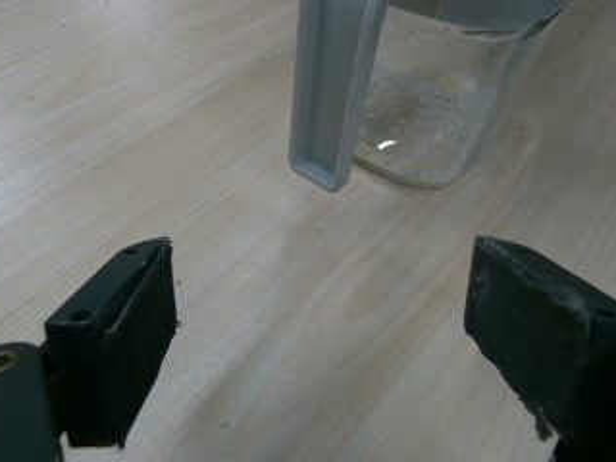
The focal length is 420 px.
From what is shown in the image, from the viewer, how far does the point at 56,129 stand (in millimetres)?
189

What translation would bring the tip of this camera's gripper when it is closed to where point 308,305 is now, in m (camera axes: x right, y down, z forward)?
(-0.004, 0.018, 0.028)

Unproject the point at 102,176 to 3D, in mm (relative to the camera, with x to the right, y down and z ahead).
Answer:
(-87, -23, 173)

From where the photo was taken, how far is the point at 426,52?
0.429ft

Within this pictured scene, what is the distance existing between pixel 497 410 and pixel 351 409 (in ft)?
0.142

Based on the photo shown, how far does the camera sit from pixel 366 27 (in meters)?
0.103

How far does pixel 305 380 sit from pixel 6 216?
13.2 centimetres

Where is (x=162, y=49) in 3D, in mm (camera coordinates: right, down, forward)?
(-83, -104, 234)

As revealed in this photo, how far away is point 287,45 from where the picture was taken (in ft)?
0.789

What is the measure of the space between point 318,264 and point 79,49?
19.4 cm

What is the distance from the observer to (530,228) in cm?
16.7

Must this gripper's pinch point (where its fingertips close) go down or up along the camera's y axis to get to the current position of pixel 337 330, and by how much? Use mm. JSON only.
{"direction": "down", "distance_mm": 25}

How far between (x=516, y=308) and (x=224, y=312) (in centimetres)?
9.0

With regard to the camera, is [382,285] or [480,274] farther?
[382,285]

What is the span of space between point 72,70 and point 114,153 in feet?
0.247

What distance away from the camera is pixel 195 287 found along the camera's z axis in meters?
0.144

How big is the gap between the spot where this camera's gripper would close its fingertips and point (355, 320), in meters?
0.036

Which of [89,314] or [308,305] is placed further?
[308,305]

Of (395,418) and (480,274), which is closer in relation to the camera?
(480,274)

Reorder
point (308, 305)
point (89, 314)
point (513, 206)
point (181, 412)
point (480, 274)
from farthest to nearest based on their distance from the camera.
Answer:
point (513, 206)
point (308, 305)
point (181, 412)
point (480, 274)
point (89, 314)

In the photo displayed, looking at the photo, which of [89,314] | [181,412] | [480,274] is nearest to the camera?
[89,314]

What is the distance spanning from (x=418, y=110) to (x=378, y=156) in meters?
0.029

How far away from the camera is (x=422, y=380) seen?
0.129 m

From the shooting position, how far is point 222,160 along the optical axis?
0.597 ft

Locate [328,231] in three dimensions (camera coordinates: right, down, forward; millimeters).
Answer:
(8, 0, 161)

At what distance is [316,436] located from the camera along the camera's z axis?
11.8 cm

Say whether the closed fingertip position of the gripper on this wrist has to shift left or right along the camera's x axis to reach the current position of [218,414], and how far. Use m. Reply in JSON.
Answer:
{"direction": "left", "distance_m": 0.030}
